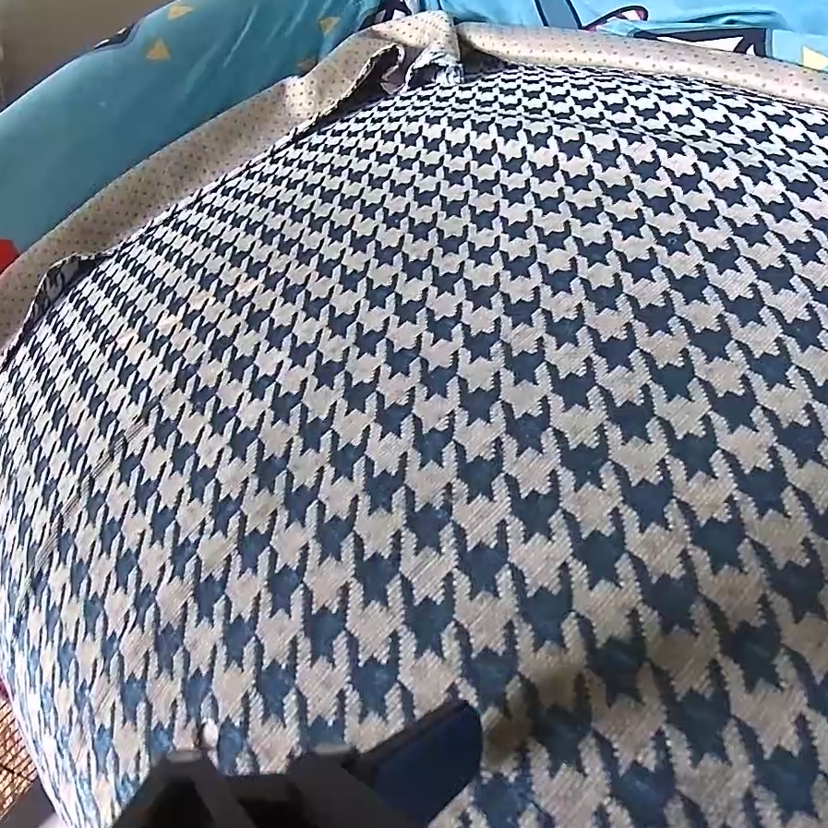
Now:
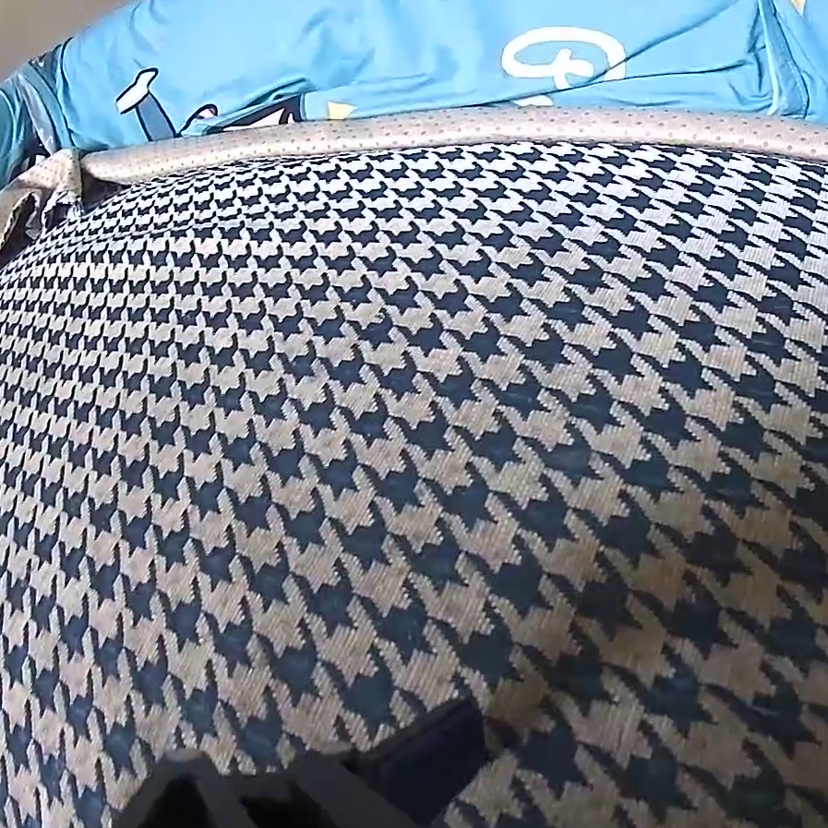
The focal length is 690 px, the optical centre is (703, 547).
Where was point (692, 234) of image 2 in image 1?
out of view
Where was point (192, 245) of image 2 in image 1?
[655, 155]
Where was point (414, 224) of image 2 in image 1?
out of view
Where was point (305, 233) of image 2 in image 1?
[816, 189]
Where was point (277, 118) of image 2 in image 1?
[733, 45]
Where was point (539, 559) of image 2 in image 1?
out of view
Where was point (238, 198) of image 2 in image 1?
[699, 119]
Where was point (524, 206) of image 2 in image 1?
out of view
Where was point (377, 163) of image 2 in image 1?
out of view
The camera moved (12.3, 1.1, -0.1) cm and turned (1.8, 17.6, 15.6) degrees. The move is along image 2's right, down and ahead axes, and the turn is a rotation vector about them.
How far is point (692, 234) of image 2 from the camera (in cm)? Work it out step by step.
In image 1: out of view, so can't triangulate
Depth by eye ≈ 27.1 cm
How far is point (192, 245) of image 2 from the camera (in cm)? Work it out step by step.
In image 1: (655, 155)
Lens distortion: too large to triangulate
Depth by eye ≈ 27.6 cm
